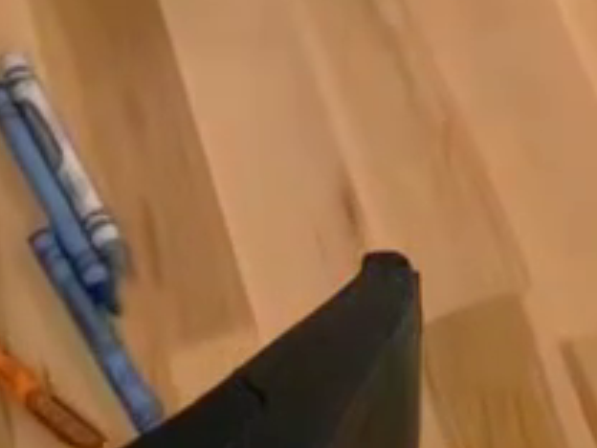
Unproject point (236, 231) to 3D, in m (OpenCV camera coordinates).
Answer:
(-0.019, 0.002, 0.321)

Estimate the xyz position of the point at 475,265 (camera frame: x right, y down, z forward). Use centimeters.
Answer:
(5.9, 1.4, 30.6)

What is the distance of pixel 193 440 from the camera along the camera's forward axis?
67 millimetres

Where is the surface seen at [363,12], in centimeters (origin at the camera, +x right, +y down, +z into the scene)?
(2.4, -7.6, 33.3)

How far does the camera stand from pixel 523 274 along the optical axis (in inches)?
11.92

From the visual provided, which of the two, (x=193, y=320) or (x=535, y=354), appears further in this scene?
(x=193, y=320)

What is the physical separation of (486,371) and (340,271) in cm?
5.8

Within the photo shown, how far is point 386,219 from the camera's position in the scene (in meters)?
0.314

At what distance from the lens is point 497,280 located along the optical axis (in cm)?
30.4

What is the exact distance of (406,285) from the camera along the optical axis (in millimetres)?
97

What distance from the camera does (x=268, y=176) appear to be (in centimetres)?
32.4

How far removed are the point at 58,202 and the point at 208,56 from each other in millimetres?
70

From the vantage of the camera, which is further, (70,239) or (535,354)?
(70,239)

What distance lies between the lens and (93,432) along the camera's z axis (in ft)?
1.010

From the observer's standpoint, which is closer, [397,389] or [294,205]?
[397,389]

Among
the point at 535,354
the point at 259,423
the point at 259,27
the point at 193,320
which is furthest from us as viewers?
the point at 259,27

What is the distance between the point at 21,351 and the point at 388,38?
158mm

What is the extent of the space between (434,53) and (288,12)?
0.055m

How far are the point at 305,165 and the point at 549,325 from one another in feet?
0.322

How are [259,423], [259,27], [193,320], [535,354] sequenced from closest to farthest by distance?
[259,423] → [535,354] → [193,320] → [259,27]

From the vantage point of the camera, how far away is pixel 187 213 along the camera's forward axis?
0.325 meters

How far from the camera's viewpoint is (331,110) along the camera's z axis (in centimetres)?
32.6

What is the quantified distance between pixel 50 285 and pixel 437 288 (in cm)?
12.6
